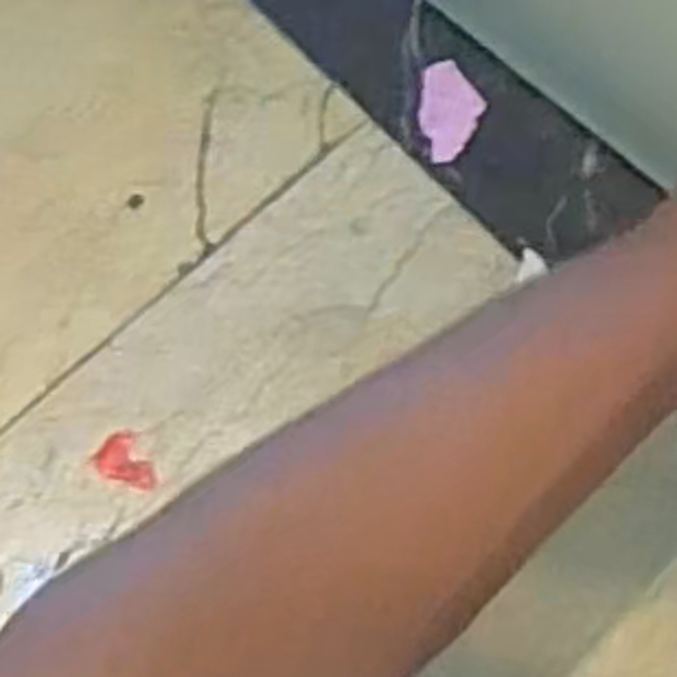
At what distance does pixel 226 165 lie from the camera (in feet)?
2.257

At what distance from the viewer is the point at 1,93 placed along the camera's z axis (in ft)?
2.358

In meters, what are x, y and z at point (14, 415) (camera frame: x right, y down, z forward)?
(-0.167, 0.039, 0.640)

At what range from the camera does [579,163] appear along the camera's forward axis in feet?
2.219

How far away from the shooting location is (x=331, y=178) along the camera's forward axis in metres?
0.684

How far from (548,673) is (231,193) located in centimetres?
29.6

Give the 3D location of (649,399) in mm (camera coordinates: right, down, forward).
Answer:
(73, 14, 300)

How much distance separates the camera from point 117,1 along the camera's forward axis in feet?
2.368

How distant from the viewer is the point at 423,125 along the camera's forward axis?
27.16 inches

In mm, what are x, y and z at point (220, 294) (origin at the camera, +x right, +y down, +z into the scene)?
(-63, -24, 661)

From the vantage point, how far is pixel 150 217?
68.2cm

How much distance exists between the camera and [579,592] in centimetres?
60.6

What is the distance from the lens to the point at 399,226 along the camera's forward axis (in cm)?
67.4
